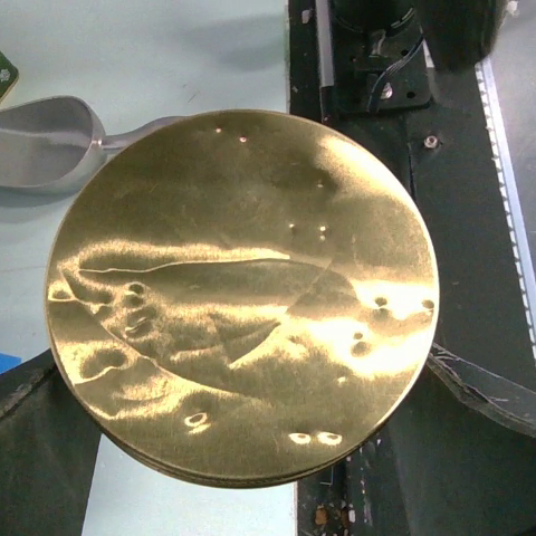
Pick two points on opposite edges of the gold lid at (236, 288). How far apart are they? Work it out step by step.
Physical size ≈ 7.9 cm
Opposite edges: (123, 151), (363, 442)
Size in the image = √((363 - 123)² + (442 - 151)²) = 377 px
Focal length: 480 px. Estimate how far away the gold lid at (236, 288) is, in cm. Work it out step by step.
Distance from the camera = focal length · physical size / size in the image = 480 · 7.9 / 377 = 10.1 cm
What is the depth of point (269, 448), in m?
0.09
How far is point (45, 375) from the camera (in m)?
0.09
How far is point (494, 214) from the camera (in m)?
0.33
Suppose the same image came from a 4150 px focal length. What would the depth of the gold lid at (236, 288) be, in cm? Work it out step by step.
Distance from the camera = focal length · physical size / size in the image = 4150 · 7.9 / 377 = 87.0 cm
